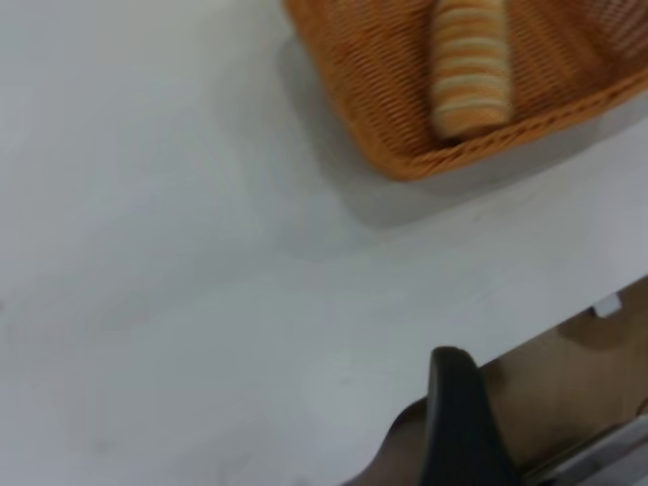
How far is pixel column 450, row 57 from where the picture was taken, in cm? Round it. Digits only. 49
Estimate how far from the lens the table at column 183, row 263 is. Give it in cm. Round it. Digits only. 44
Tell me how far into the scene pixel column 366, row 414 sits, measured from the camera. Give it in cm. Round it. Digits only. 41
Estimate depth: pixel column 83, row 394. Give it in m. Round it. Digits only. 0.40
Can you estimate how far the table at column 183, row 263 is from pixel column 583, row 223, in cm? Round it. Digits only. 30
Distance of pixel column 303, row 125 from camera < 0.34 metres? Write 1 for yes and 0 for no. 0
